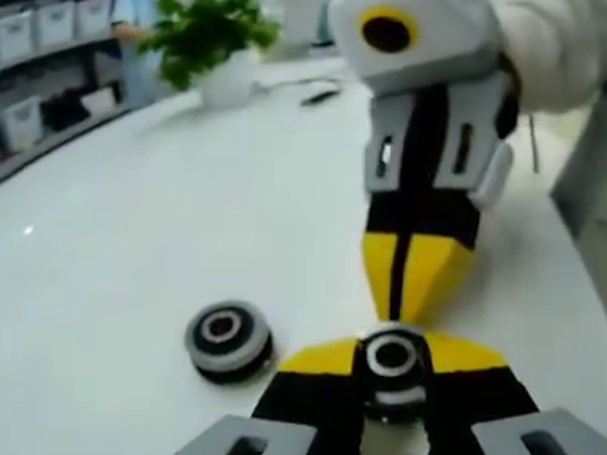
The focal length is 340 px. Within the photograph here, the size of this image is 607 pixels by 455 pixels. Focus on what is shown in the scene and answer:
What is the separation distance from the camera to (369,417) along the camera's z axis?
0.119 metres

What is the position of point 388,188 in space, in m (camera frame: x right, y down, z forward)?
(0.041, -0.019, 0.159)

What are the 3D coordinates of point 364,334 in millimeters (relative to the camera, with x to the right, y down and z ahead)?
(24, 45, 135)

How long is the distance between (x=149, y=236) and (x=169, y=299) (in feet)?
0.317

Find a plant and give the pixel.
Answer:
(206, 32)

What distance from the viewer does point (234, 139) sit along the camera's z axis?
48.7 cm

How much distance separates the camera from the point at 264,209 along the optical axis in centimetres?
28.4

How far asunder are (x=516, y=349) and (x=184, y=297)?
0.614 ft

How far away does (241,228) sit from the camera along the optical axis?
264 millimetres

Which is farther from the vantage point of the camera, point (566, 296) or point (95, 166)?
point (95, 166)

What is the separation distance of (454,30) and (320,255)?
15.3 centimetres

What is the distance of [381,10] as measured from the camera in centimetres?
11.7

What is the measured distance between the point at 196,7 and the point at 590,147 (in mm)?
791

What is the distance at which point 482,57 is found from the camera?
0.122m

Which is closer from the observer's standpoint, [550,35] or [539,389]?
[539,389]

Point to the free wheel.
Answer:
(231, 340)

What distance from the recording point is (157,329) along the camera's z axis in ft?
0.596

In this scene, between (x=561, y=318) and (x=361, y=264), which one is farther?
(x=361, y=264)

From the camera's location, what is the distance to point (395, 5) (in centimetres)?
11.3
